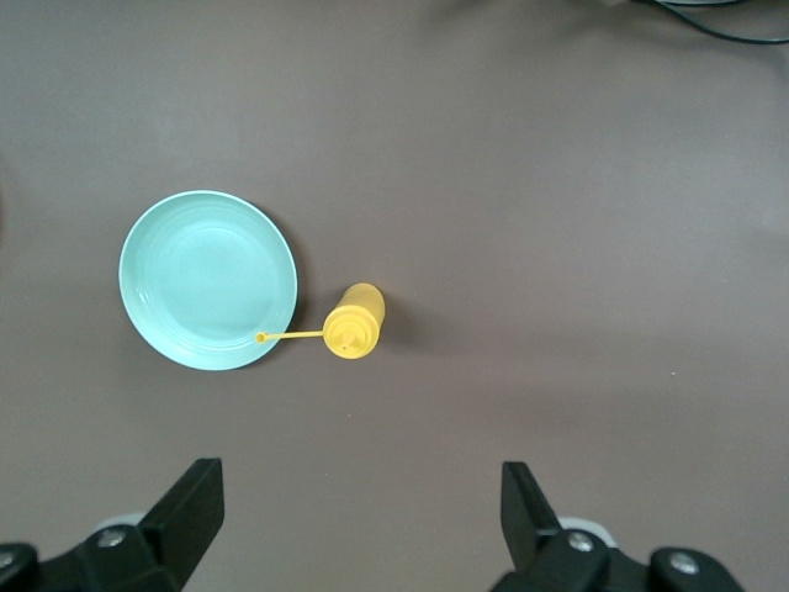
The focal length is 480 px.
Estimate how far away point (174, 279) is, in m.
0.541
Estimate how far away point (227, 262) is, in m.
0.538
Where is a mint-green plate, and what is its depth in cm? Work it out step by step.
Pixel: (206, 274)
Edges: (208, 191), (208, 369)
Apparent size = 369 - 191 = 178 px
Physical size ≈ 19.9 cm
Depth = focal length * physical size / apparent size = 480 * 19.9 / 178 = 53.7 cm
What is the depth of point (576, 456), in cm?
56.9
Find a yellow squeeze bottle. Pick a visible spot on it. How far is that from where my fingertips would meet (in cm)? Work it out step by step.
Where the fingertips would meet: pixel (366, 471), depth ≈ 16.4 cm
Yellow squeeze bottle: pixel (351, 327), depth ≈ 39.8 cm
Forward = object depth - fingertip depth = 39.8 - 16.4 = 23.4 cm
Right of the fingertips ≈ -2.7 cm
Down from the fingertips ≈ -3.5 cm
Distance = sqrt(forward^2 + right^2 + down^2) = sqrt(23.4^2 + (-2.7)^2 + (-3.5)^2) = 23.8 cm
